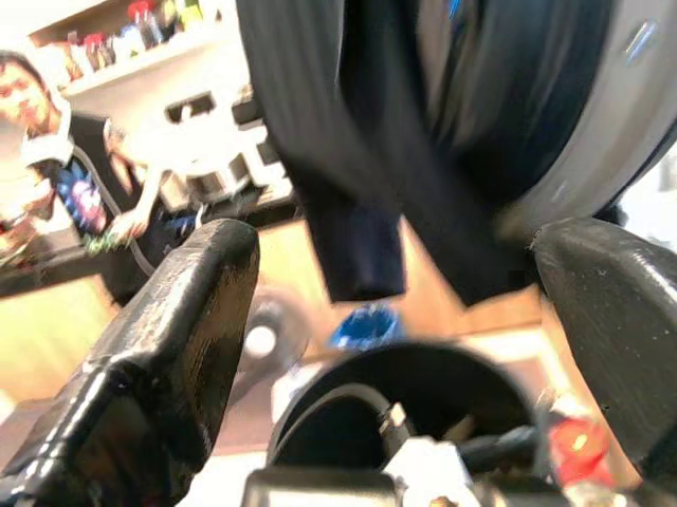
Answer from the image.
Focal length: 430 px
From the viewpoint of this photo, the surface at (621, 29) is 6.9 inches away.
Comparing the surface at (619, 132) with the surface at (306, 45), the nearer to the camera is the surface at (619, 132).
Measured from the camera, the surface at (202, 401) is 2.6 inches away.
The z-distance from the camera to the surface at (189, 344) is 2.4 inches.
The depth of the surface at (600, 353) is 3.1 inches.
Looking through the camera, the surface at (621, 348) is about 2.8 inches away.
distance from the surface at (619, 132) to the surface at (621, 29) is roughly 1.7 inches
